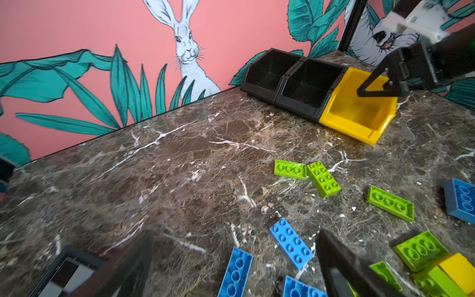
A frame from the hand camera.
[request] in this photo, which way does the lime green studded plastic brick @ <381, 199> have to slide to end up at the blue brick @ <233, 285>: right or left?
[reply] left
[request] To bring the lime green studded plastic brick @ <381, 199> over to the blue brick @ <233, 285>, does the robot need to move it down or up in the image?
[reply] down
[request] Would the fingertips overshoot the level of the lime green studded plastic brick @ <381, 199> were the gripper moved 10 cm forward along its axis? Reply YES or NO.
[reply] NO
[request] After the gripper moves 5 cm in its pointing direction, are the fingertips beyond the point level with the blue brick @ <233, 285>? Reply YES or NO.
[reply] NO
